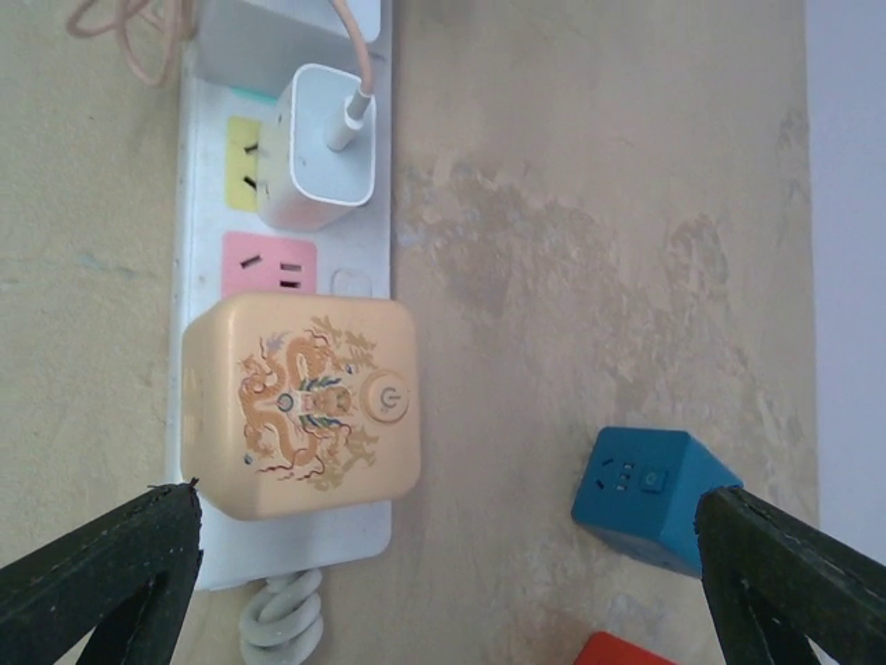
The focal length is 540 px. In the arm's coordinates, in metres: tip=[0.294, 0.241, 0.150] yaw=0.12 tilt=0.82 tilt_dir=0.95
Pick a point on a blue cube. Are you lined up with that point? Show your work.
Blue cube: at (651, 499)
Going straight down, the gripper lands at: (325, 477)
Offset right in the image ≈ 0.189 m
Offset up in the image ≈ -0.031 m
Image right, in the arm's axes = (cos(yaw), sin(yaw)) = (cos(0.12), sin(0.12)) = (0.993, 0.120)
Image up, in the arm's axes = (-sin(yaw), cos(yaw)) = (-0.120, 0.993)
Move = offset right * image right + offset up * image up = 0.189 * (0.993, 0.120) + (-0.031) * (-0.120, 0.993) = (0.191, -0.008) m
Goal = tip + move = (0.294, 0.241) + (0.191, -0.008) = (0.485, 0.233) m
Length of the move = sqrt(0.191^2 + (-0.008)^2) = 0.191 m
Lined up (within 0.02 m)? 0.191 >= 0.02, so no
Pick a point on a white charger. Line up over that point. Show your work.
White charger: at (326, 146)
Going straight down, the gripper lands at: (325, 477)
Offset right in the image ≈ 0.005 m
Offset up in the image ≈ 0.098 m
Image right, in the arm's axes = (cos(yaw), sin(yaw)) = (cos(0.12), sin(0.12)) = (0.993, 0.120)
Image up, in the arm's axes = (-sin(yaw), cos(yaw)) = (-0.120, 0.993)
Move = offset right * image right + offset up * image up = 0.005 * (0.993, 0.120) + 0.098 * (-0.120, 0.993) = (-0.007, 0.098) m
Goal = tip + move = (0.294, 0.241) + (-0.007, 0.098) = (0.287, 0.339) m
Length of the move = sqrt((-0.007)^2 + 0.098^2) = 0.098 m
Already lined up (within 0.02 m)? 0.098 >= 0.02, so no
